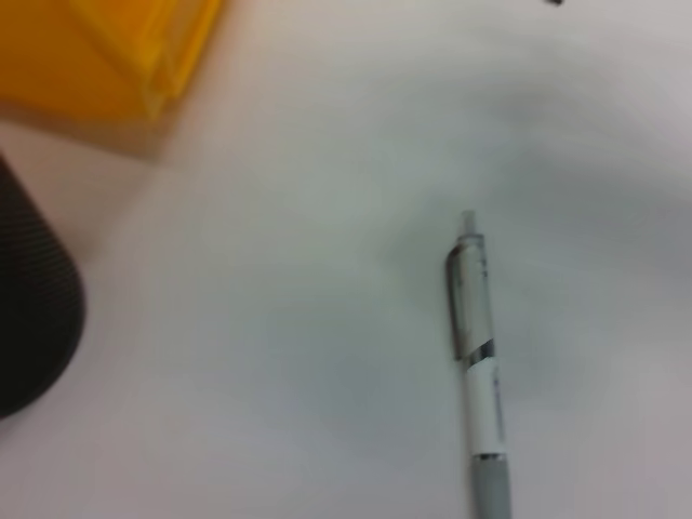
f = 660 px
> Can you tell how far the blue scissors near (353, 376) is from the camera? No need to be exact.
This photo doesn't show any blue scissors.
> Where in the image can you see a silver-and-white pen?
(475, 358)
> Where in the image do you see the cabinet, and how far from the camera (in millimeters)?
No cabinet in view, so I can't say.
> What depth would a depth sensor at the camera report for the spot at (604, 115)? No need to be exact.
Roughly 302 mm from the viewpoint.
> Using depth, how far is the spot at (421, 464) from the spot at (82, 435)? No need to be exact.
approx 118 mm
